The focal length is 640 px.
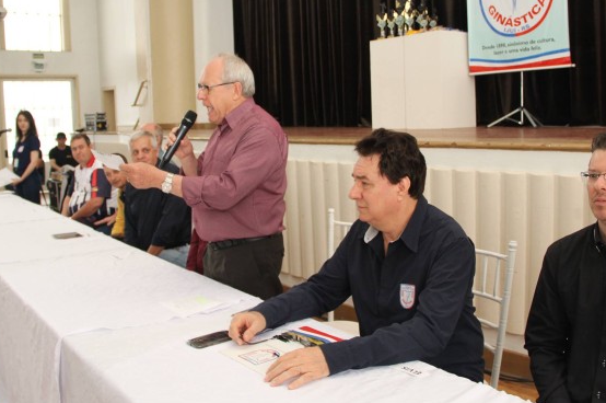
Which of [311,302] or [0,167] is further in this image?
[0,167]

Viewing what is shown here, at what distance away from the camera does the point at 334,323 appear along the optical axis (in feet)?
7.84

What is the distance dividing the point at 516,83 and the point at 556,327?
4140 millimetres

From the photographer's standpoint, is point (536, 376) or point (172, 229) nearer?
point (536, 376)

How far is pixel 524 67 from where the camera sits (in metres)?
4.65

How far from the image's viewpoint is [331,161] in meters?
4.12

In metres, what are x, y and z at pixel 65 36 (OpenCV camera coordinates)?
(-4.43, -3.07, 11.88)

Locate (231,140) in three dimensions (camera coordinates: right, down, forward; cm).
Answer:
(-26, -22, 234)

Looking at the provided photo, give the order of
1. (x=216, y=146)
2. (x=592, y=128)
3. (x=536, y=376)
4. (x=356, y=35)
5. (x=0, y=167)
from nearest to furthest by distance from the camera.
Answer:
(x=536, y=376), (x=216, y=146), (x=592, y=128), (x=356, y=35), (x=0, y=167)

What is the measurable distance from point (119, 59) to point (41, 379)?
1015 cm

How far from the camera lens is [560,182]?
2752 millimetres

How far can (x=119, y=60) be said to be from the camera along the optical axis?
11.2 meters

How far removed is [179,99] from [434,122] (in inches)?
143

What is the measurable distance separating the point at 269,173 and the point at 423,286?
0.86 m

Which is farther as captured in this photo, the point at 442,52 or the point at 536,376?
the point at 442,52

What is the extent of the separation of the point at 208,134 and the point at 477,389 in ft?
15.9

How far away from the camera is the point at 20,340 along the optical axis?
6.63 feet

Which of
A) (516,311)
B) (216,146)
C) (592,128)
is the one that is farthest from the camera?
(592,128)

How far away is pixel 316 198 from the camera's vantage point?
422 centimetres

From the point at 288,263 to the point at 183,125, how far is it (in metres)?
2.31

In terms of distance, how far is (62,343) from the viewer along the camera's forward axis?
165 cm

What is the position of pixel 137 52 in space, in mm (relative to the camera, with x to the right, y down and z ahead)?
(-2606, -2350, 10016)

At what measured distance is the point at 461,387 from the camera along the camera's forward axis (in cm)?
129
